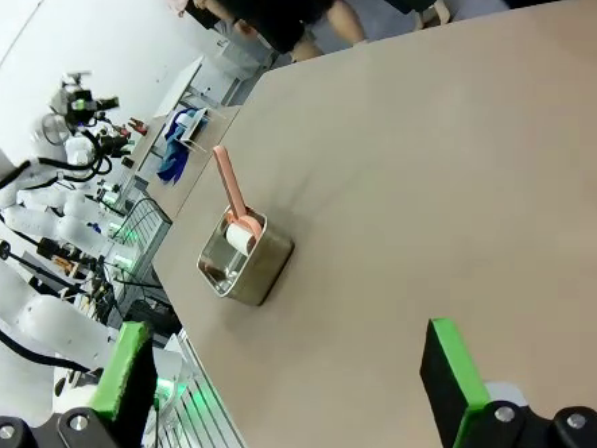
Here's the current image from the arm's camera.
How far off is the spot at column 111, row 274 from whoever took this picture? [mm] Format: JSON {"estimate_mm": 2221}
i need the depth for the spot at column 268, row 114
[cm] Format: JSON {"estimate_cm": 105.3}
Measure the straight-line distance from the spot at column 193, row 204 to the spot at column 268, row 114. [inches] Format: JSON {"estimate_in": 11.9}
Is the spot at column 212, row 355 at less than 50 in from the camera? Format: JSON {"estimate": true}
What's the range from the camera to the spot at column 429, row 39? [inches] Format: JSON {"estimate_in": 25.3}
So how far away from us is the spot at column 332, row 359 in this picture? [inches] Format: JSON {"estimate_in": 19.2}
